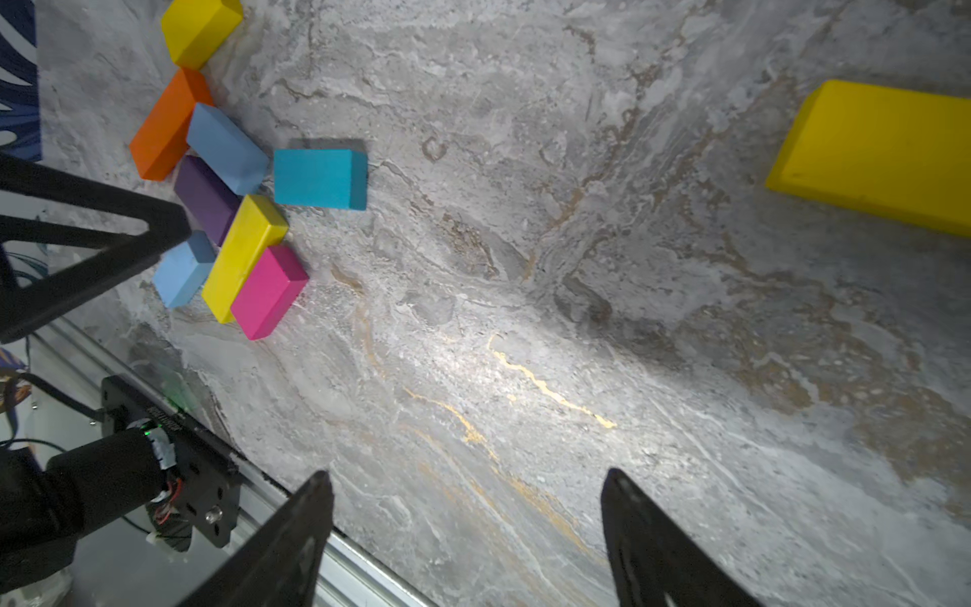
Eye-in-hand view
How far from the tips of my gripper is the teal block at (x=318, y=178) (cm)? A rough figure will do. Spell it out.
seventeen centimetres
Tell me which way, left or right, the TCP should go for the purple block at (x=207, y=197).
left
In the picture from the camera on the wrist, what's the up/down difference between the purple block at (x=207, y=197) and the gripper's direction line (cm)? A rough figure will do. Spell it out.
four centimetres up
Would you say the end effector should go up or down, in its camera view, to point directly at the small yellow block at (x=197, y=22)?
up
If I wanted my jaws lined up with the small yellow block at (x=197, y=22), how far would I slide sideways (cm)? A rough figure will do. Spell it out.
eighteen centimetres to the left
